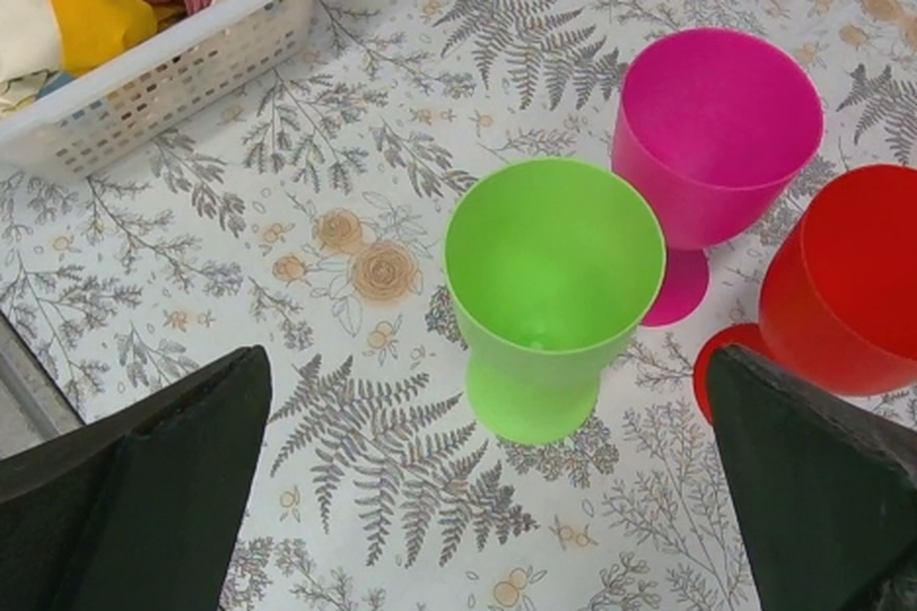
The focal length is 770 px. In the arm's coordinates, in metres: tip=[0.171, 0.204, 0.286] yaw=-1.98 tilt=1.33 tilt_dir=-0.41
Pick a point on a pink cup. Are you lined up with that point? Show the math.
Pink cup: at (718, 124)
Going straight down, the gripper lands at: (496, 532)
Offset right in the picture ≈ 0.110 m
Offset up in the picture ≈ 0.179 m
Picture right, in the arm's axes = (cos(yaw), sin(yaw)) = (cos(-1.98), sin(-1.98)) = (-0.398, -0.917)
Picture up, in the arm's axes = (-sin(yaw), cos(yaw)) = (0.917, -0.398)
Move = offset right * picture right + offset up * picture up = 0.110 * (-0.398, -0.917) + 0.179 * (0.917, -0.398) = (0.120, -0.172) m
Target = tip + move = (0.171, 0.204) + (0.120, -0.172) = (0.291, 0.032) m
Length of the move = sqrt(0.120^2 + (-0.172)^2) = 0.210 m
Lined up (within 0.02 m)? 0.210 >= 0.02, so no
